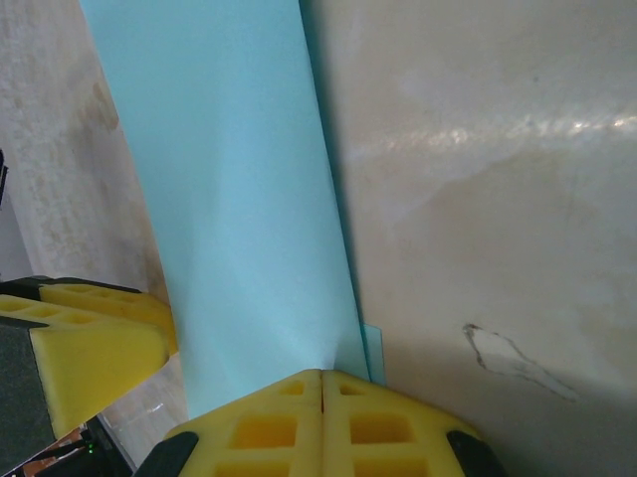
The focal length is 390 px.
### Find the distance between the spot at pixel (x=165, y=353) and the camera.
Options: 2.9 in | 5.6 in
5.6 in

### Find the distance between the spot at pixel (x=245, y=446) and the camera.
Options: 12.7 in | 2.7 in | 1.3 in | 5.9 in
2.7 in

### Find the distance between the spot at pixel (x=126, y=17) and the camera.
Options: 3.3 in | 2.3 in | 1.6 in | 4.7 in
4.7 in

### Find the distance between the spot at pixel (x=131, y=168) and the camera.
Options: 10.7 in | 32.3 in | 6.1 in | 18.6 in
6.1 in

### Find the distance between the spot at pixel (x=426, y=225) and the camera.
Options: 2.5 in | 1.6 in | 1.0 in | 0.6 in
2.5 in

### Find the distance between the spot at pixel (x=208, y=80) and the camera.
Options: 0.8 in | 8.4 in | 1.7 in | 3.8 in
3.8 in

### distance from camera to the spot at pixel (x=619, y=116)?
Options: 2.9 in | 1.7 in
1.7 in

